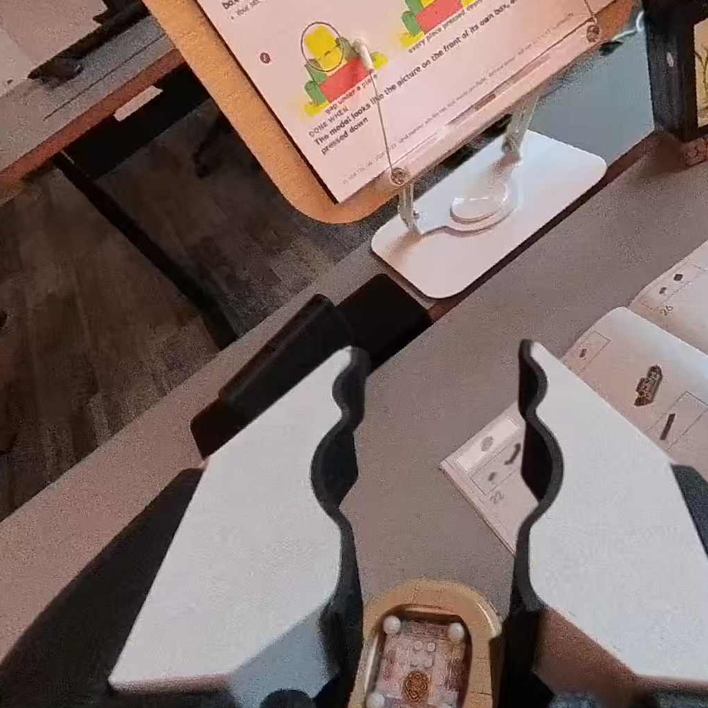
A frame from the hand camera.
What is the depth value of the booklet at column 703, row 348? 36.6 cm
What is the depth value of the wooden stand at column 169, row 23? 40.3 cm
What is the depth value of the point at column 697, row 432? 32.8 cm
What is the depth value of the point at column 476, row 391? 44.9 cm
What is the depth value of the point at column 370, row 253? 64.3 cm
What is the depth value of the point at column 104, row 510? 58.5 cm
